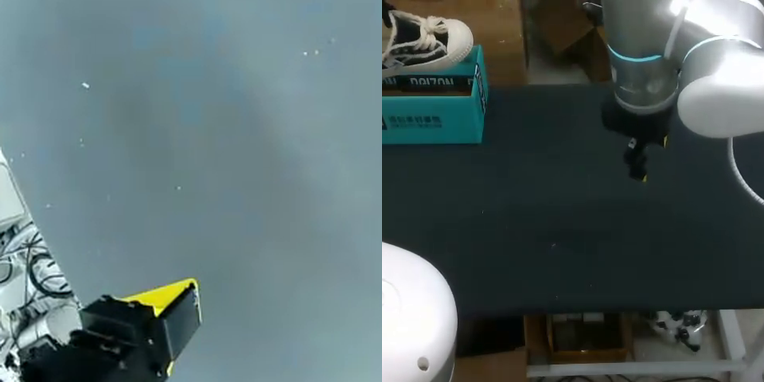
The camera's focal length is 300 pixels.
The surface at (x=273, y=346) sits 27.2 centimeters from the camera.
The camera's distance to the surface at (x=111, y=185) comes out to 27.3 centimeters.
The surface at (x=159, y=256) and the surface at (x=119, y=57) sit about 18.7 centimeters from each other.
